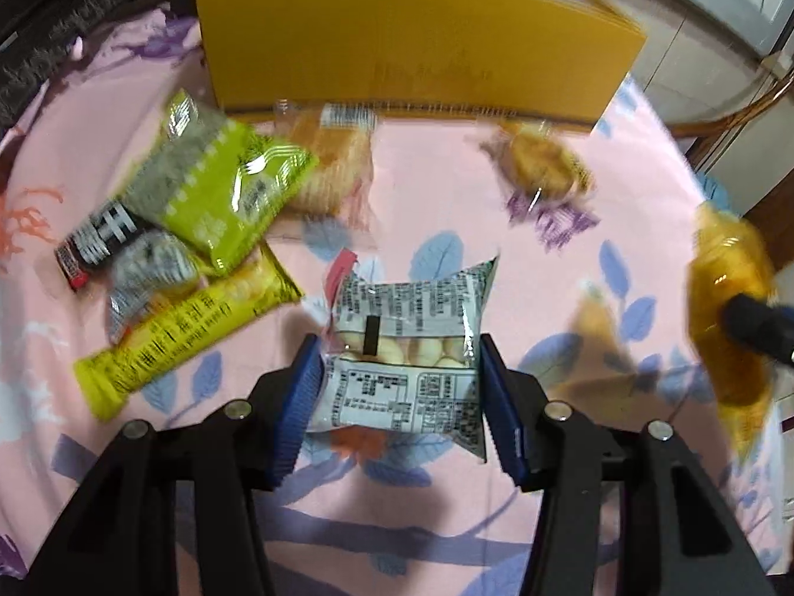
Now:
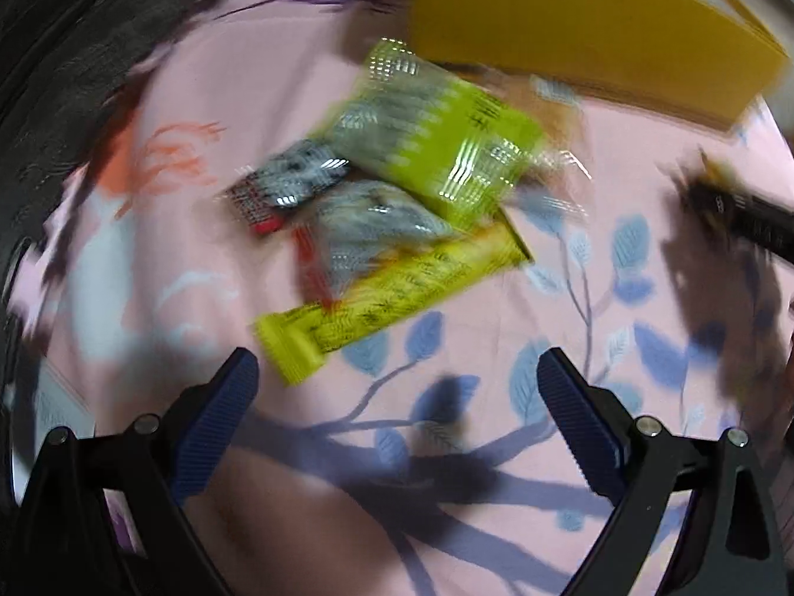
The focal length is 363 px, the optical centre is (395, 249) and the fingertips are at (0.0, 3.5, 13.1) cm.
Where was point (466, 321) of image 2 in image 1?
[242, 359]
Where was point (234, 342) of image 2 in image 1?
[63, 385]
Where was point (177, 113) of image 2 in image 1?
[32, 178]
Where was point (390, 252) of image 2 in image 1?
[159, 297]
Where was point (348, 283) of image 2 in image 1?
[124, 328]
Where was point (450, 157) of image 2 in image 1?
[215, 202]
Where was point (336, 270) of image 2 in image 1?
[113, 316]
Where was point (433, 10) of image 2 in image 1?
[222, 57]
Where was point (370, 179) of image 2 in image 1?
[156, 229]
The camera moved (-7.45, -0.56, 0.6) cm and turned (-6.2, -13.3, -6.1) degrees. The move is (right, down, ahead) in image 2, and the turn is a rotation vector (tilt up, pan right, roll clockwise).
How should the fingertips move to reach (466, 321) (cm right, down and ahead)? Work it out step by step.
Same point in image 1: (242, 359)
Lens distortion: too large to triangulate
Depth by eye ≈ 17.5 cm
Right of the camera = (x − centre x) × depth / focal length = (466 − 395) × 17.5 / 363 = 3.4 cm
Down from the camera = (y − centre y) × depth / focal length = (321 − 249) × 17.5 / 363 = 3.5 cm
From the fingertips = (right, down, depth) − fingertips = (3.4, 3.5, 17.5) − (0.0, 3.5, 13.1) = (3.4, 0.0, 4.4) cm
Between the fingers? no
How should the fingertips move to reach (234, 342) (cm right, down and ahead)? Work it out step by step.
Same point in image 1: (63, 385)
Lens distortion: too large to triangulate
Depth by eye ≈ 16.4 cm
Right of the camera ≈ -8.0 cm
Down from the camera ≈ 4.7 cm
From the fingertips = (right, down, depth) − fingertips = (-8.0, 4.7, 16.4) − (0.0, 3.5, 13.1) = (-8.0, 1.2, 3.3) cm
Between the fingers? no
